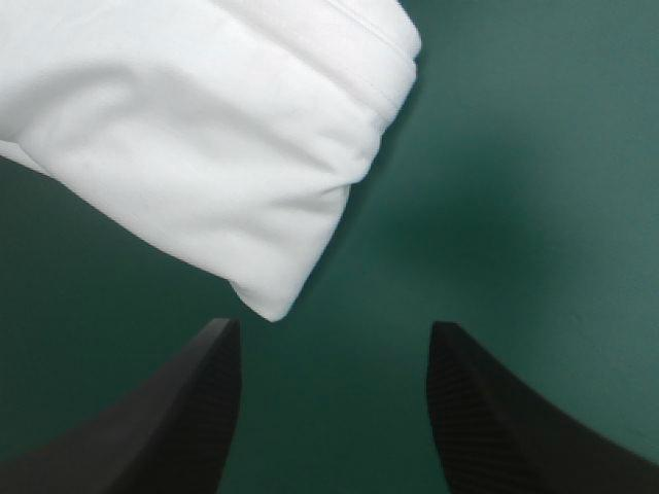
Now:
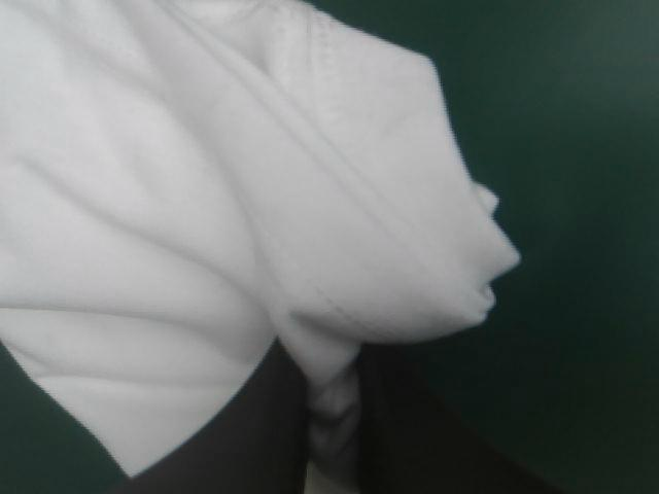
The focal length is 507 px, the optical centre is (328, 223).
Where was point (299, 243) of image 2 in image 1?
[335, 69]
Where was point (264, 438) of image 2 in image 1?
on the gripper
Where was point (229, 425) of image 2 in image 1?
on the gripper
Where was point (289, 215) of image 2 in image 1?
[329, 54]
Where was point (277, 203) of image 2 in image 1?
[322, 47]
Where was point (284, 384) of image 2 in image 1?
on the gripper
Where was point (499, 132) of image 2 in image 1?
[432, 16]
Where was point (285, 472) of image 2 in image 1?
on the gripper
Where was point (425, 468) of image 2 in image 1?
on the gripper
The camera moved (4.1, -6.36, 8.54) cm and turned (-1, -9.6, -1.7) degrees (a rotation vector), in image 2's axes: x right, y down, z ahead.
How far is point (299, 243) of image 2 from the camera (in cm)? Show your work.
In image 1: (335, 69)
Lens distortion: small
Without the rotation = (335, 69) rotated by (1, 9.6, 1.7) degrees = (426, 58)
Disparity in y = 58 - 243 = -185 px
Pixels from centre = 58 - 223 = -165 px
Depth = (focal length * move down - pixels from centre * move ahead) / disparity = (507 * (-6.36) - (-165) * 8.54) / (-185) = (-3224.52 - (-1409.1)) / (-185) = -1815.42 / (-185) = 9.8 cm
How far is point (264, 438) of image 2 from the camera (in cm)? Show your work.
In image 1: it moves with the camera, so can't triangulate
Depth by eye ≈ 7.2 cm
